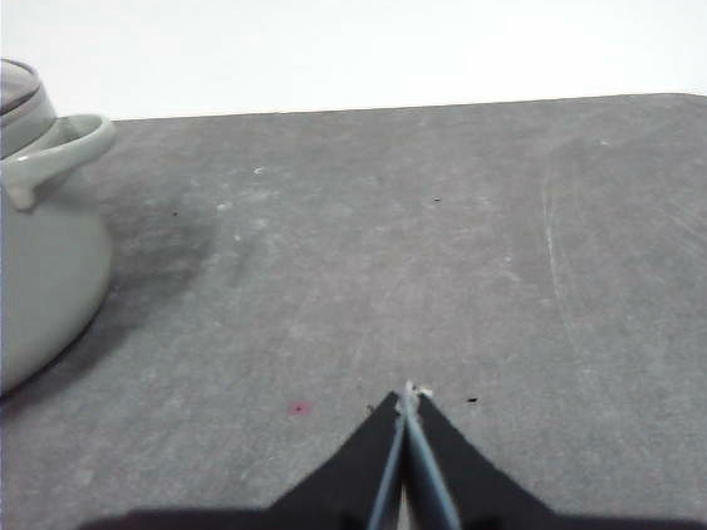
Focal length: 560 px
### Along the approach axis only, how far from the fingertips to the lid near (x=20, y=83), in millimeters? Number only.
221

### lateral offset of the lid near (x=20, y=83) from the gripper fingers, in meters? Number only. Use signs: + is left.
+0.211

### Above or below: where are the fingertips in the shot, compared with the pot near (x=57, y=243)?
below

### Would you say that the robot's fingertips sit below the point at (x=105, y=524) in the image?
no

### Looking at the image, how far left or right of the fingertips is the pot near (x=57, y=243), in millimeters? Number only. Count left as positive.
+184

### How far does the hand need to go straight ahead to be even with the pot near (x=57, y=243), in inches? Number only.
7.1

